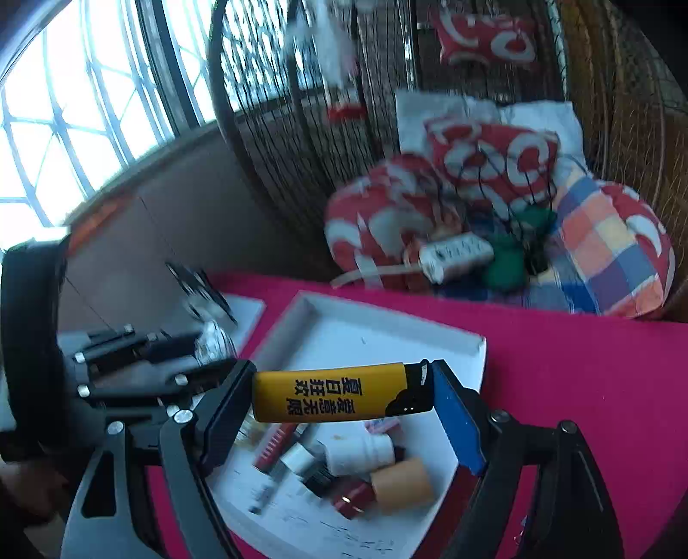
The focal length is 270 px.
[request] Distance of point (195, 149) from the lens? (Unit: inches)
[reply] approx. 17.2 inches
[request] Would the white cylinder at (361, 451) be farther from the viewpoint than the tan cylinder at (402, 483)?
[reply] yes
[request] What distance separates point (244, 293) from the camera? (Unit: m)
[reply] approx. 0.441 metres
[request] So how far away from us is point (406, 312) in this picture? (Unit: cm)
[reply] approx. 34.9 centimetres
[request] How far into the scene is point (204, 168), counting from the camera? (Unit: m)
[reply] approx. 0.452 metres
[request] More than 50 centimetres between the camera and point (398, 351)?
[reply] no
